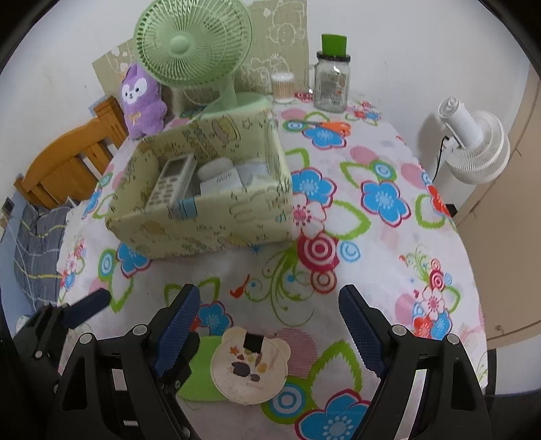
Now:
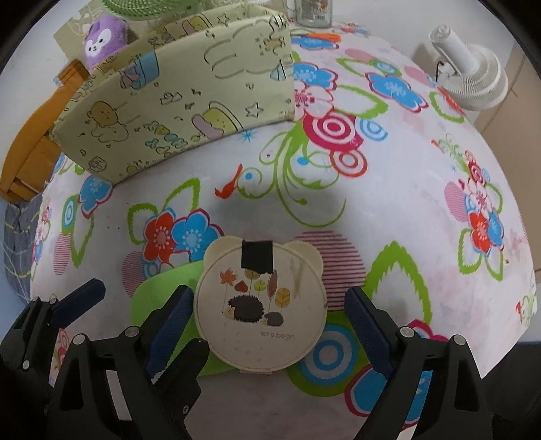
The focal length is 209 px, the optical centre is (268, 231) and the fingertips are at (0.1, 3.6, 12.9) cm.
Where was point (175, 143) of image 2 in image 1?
[204, 248]
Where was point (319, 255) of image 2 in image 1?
[288, 348]
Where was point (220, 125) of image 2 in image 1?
[237, 243]
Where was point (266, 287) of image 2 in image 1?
[254, 360]
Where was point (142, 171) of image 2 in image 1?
[176, 258]
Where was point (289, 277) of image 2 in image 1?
[269, 357]
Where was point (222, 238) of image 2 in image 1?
[234, 328]
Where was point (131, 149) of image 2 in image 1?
[171, 246]
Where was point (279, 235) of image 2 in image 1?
[267, 328]
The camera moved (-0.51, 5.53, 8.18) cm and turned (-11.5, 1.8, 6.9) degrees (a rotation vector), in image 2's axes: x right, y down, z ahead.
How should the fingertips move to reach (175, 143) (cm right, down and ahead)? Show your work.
Same point in image 1: (204, 248)
Lens distortion: too large to triangulate
Estimated depth ≈ 14.9 cm
Right of the camera ≈ -7.7 cm
Down from the camera ≈ -7.3 cm
Offset = (right, down, depth) - fingertips = (-7.7, -7.3, 14.9) - (0.1, 3.6, 12.9) = (-7.8, -10.9, 2.0) cm
Between the fingers? no
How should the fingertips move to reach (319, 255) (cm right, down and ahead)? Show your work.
Same point in image 1: (288, 348)
Lens distortion: too large to triangulate
Estimated depth ≈ 11.6 cm
Right of the camera = (x - centre x) · depth / focal length = (319 - 268) · 11.6 / 209 = 2.8 cm
Down from the camera = (y - centre y) · depth / focal length = (255 - 231) · 11.6 / 209 = 1.3 cm
Offset = (right, down, depth) - fingertips = (2.8, 1.3, 11.6) - (0.1, 3.6, 12.9) = (2.7, -2.3, -1.3) cm
Between the fingers? no
